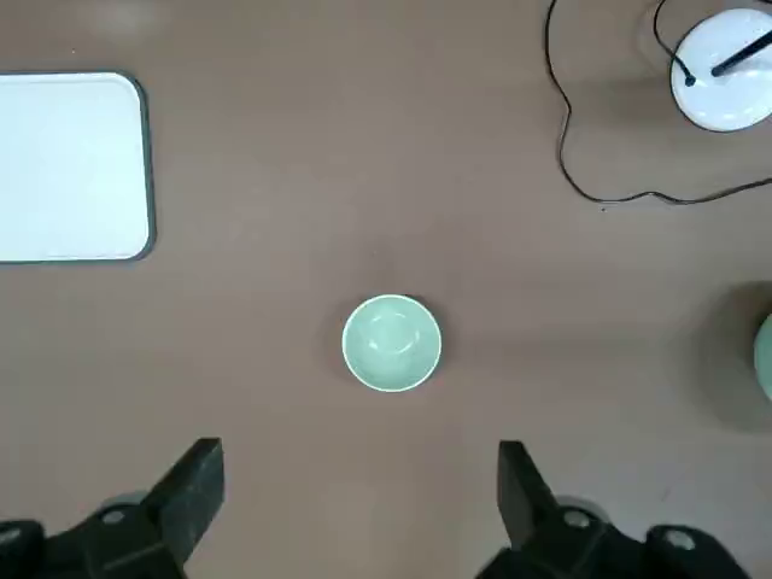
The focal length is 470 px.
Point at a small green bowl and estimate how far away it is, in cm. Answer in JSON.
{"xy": [392, 338], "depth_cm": 61.2}
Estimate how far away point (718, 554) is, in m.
0.086
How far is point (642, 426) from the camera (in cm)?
62.1
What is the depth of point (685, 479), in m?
0.625
